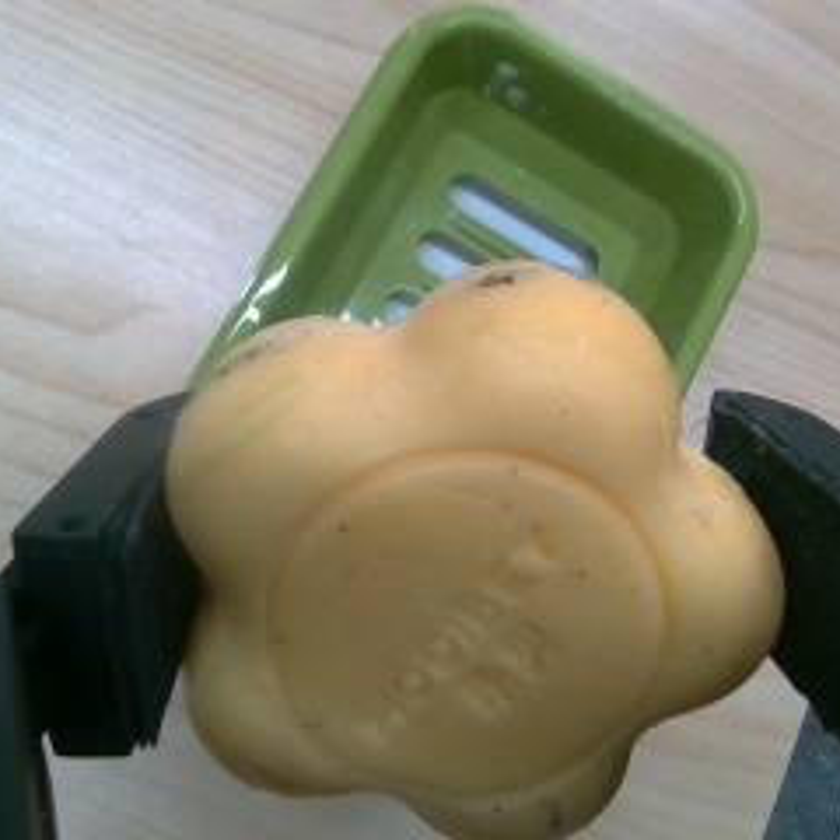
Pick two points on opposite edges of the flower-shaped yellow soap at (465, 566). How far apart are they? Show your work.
Real size ≈ 5.6 cm
Edges: (192, 643), (738, 490)
Size in pixels = √((738 - 192)² + (643 - 490)²) = 567 px
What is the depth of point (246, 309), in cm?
15.1
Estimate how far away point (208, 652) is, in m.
0.076
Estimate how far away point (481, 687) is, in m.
0.068
